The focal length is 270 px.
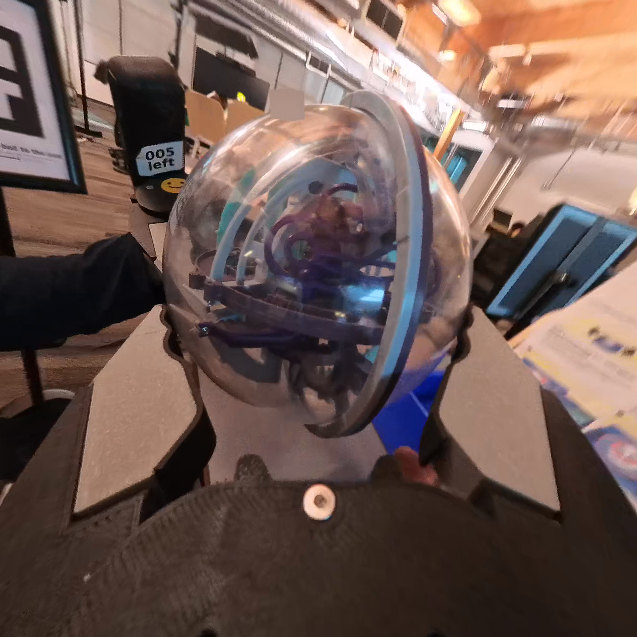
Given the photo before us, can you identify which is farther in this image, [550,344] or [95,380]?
[550,344]

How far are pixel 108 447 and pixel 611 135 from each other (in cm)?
648.2

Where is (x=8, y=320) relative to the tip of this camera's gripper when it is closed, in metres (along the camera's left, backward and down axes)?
(0.365, -0.163, 0.017)

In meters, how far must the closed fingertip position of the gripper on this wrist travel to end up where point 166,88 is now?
0.184

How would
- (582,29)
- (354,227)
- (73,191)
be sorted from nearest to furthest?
(354,227) < (73,191) < (582,29)

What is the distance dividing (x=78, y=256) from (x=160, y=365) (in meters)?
0.354

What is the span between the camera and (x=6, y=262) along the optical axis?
12.54 inches

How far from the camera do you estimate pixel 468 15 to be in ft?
13.737

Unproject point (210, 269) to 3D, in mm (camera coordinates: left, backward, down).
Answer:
(41, -102, -19)

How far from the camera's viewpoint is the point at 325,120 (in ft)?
0.338

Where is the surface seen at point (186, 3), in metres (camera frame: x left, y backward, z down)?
(0.570, -1.156, -1.361)

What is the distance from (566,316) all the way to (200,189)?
57.6 centimetres

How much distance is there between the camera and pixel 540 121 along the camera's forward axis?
15.831ft

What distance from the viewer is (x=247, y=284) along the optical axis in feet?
0.321

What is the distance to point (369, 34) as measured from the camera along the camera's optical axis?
387.6 cm

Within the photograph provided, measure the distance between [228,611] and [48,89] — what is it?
80.8 centimetres

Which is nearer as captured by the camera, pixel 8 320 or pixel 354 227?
pixel 354 227

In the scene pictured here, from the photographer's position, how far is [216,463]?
280mm

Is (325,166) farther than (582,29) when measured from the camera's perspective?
No

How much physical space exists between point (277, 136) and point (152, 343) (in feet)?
0.299

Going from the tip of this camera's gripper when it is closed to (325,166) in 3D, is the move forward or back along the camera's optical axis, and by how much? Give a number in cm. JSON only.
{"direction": "back", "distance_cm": 5.6}

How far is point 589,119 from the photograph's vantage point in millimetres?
4223

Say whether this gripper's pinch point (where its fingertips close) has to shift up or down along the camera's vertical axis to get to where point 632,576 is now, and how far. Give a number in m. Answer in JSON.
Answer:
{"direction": "down", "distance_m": 0.057}

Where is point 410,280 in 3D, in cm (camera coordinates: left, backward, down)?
(-2.7, -7.8, -1.1)

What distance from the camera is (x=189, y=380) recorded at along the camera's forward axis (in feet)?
0.270

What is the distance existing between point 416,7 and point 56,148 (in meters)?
5.555

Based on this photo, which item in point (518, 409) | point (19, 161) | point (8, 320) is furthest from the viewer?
point (19, 161)
